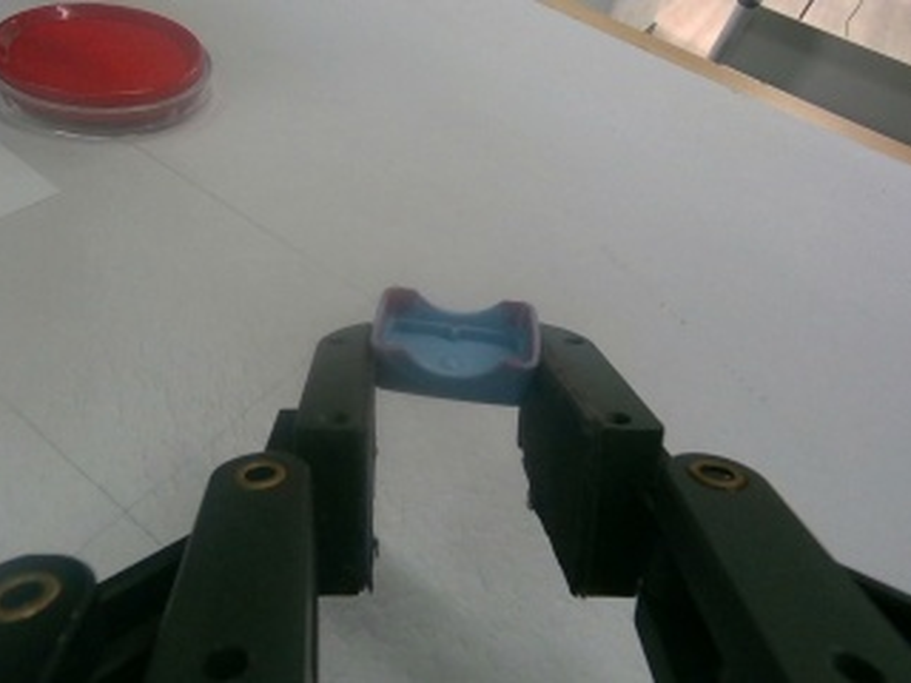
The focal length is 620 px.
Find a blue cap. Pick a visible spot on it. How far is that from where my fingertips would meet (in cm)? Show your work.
Where the fingertips would meet: pixel (443, 377), depth ≈ 11.2 cm
Blue cap: pixel (456, 345), depth ≈ 8.5 cm
Ahead = object depth − fingertip depth = 8.5 − 11.2 = -2.7 cm
Right of the fingertips ≈ 0.0 cm
Down from the fingertips ≈ -0.6 cm
Total distance = √(ahead² + right² + down²) = √((-2.7)² + 0.0² + (-0.6)²) = 2.8 cm
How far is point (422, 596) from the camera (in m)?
0.135
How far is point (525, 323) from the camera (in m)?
0.088
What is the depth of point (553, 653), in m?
0.132
